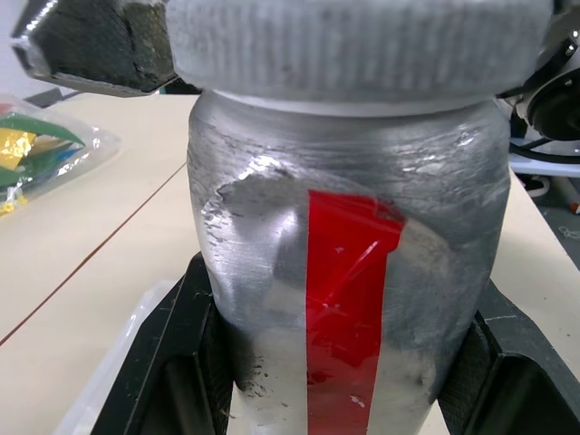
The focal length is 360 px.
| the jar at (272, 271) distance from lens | 6 cm |
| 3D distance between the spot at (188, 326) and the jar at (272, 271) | 2 cm |
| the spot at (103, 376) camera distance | 19 cm |
